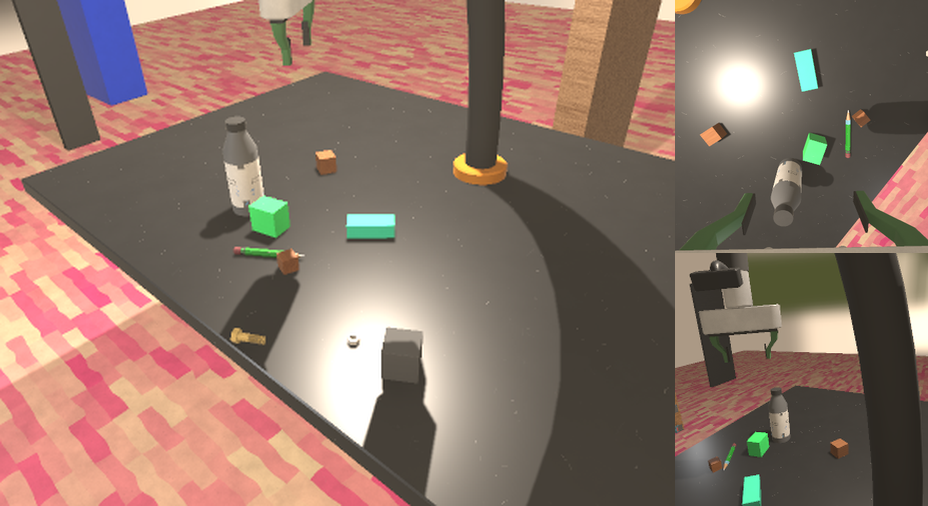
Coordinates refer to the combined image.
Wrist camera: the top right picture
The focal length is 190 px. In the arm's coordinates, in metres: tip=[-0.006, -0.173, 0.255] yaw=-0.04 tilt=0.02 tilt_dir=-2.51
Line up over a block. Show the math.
Block: at (814, 148)
Where the gripper would land: (803, 117)
Gap right in the image ≈ 0.019 m
Gap up in the image ≈ -0.052 m
Image right, in the arm's axes = (cos(yaw), sin(yaw)) = (cos(-0.04), sin(-0.04)) = (0.999, -0.040)
Image up, in the arm's axes = (-sin(yaw), cos(yaw)) = (0.040, 0.999)
Move = gap right * image right + gap up * image up = 0.019 * (0.999, -0.040) + (-0.052) * (0.040, 0.999) = (0.017, -0.053) m
New position = tip + move = (-0.006, -0.173) + (0.017, -0.053) = (0.011, -0.226) m
Distance to move = sqrt(0.017^2 + (-0.053)^2) = 0.056 m
Lined up before the move (within 0.02 m)? 0.056 >= 0.02, so no
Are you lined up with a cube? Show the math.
Cube: at (861, 118)
Where the gripper would land: (803, 117)
Gap right in the image ≈ 0.111 m
Gap up in the image ≈ 0.001 m
Image right, in the arm's axes = (cos(yaw), sin(yaw)) = (cos(-0.04), sin(-0.04)) = (0.999, -0.040)
Image up, in the arm's axes = (-sin(yaw), cos(yaw)) = (0.040, 0.999)
Move = gap right * image right + gap up * image up = 0.111 * (0.999, -0.040) + 0.001 * (0.040, 0.999) = (0.111, -0.003) m
New position = tip + move = (-0.006, -0.173) + (0.111, -0.003) = (0.105, -0.176) m
Distance to move = sqrt(0.111^2 + (-0.003)^2) = 0.111 m
Lined up (within 0.02 m)? 0.111 >= 0.02, so no
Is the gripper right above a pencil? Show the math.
Pencil: at (848, 135)
Where the gripper would land: (803, 117)
Gap right in the image ≈ 0.090 m
Gap up in the image ≈ -0.037 m
Image right, in the arm's axes = (cos(yaw), sin(yaw)) = (cos(-0.04), sin(-0.04)) = (0.999, -0.040)
Image up, in the arm's axes = (-sin(yaw), cos(yaw)) = (0.040, 0.999)
Move = gap right * image right + gap up * image up = 0.090 * (0.999, -0.040) + (-0.037) * (0.040, 0.999) = (0.088, -0.041) m
New position = tip + move = (-0.006, -0.173) + (0.088, -0.041) = (0.082, -0.214) m
Distance to move = sqrt(0.088^2 + (-0.041)^2) = 0.097 m
Lined up (within 0.02 m)? 0.097 >= 0.02, so no
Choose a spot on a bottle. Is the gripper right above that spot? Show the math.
Bottle: at (786, 191)
Where the gripper would land: (803, 117)
Gap right in the image ≈ -0.030 m
Gap up in the image ≈ -0.096 m
Image right, in the arm's axes = (cos(yaw), sin(yaw)) = (cos(-0.04), sin(-0.04)) = (0.999, -0.040)
Image up, in the arm's axes = (-sin(yaw), cos(yaw)) = (0.040, 0.999)
Move = gap right * image right + gap up * image up = -0.030 * (0.999, -0.040) + (-0.096) * (0.040, 0.999) = (-0.034, -0.095) m
New position = tip + move = (-0.006, -0.173) + (-0.034, -0.095) = (-0.040, -0.268) m
Distance to move = sqrt((-0.034)^2 + (-0.095)^2) = 0.101 m
Lined up (within 0.02 m)? 0.101 >= 0.02, so no
